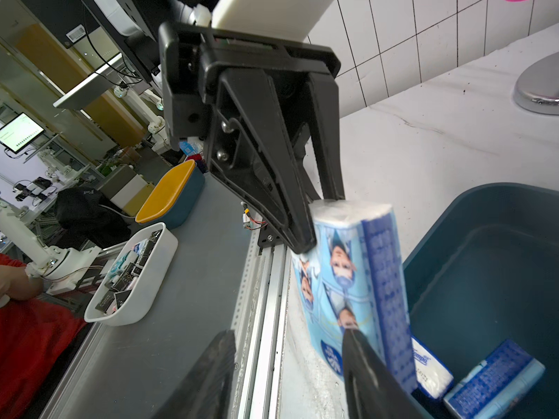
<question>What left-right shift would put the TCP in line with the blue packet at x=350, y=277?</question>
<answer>Around 2.2 centimetres right.</answer>
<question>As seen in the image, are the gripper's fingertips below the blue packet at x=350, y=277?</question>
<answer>Yes.</answer>
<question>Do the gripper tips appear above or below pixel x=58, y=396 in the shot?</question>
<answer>In the shot, the gripper tips are above pixel x=58, y=396.</answer>
